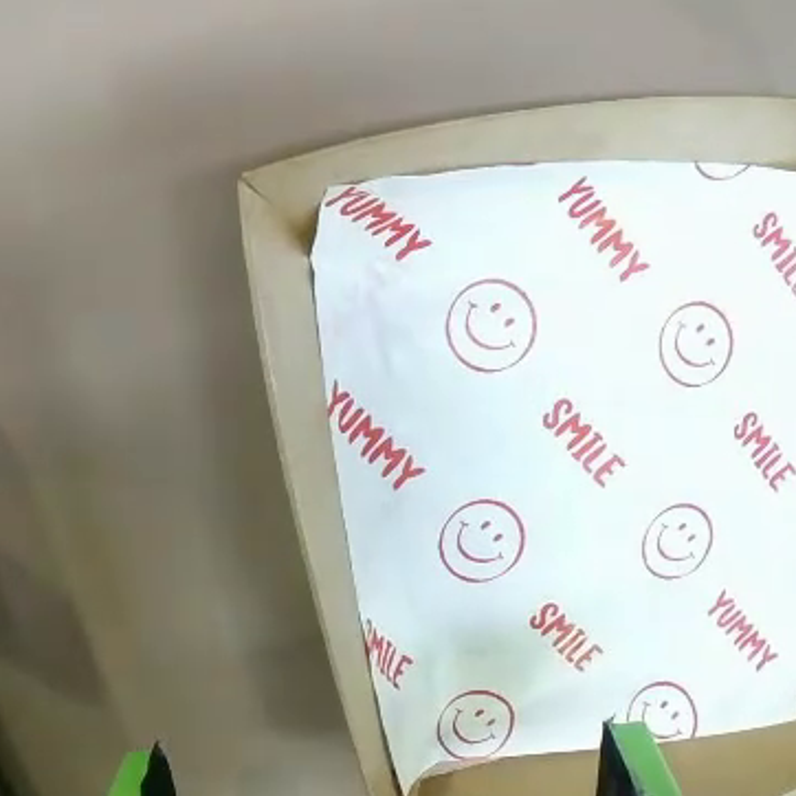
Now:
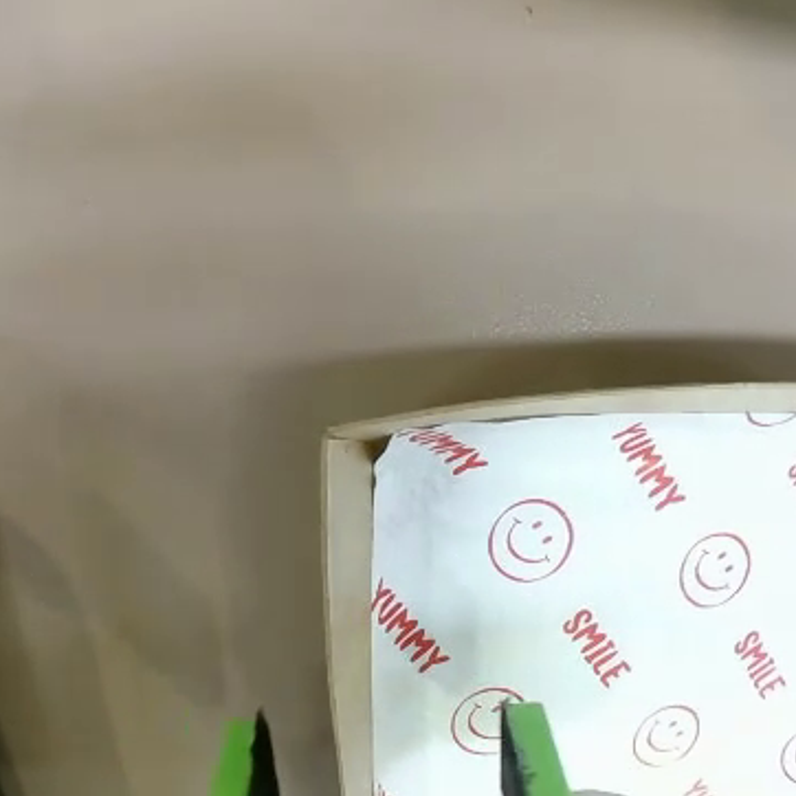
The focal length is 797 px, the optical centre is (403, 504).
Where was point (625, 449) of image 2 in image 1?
[575, 214]
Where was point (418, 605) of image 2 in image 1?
[382, 411]
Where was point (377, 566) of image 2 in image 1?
[328, 370]
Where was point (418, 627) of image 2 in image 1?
[386, 436]
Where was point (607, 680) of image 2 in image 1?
[601, 478]
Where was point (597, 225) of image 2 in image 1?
[504, 2]
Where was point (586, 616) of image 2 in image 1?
[565, 407]
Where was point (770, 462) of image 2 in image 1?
[731, 221]
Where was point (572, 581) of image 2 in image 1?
[544, 367]
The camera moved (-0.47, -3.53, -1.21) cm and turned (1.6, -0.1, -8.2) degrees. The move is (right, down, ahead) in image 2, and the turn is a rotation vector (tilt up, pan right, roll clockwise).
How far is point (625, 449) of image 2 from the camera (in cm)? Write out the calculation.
Match in image 1: (575, 214)
Lens distortion: too large to triangulate
Depth by eye ≈ 15.9 cm
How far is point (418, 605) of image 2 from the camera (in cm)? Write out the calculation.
Match in image 1: (382, 411)
Lens distortion: small
Without the rotation = (382, 411) rotated by (-1.6, 0.1, 8.2) degrees = (395, 431)
Shift in y = 431 − 605 = -174 px
Pixels from centre = 431 − 504 = -73 px
Depth = (focal length × move down − pixels from centre × move ahead) ÷ shift = (797 × (-3.53) − (-73) × (-1.21)) ÷ (-174) = (-2813.41 − 88.33) ÷ (-174) = -2901.74 ÷ (-174) = 16.7 cm
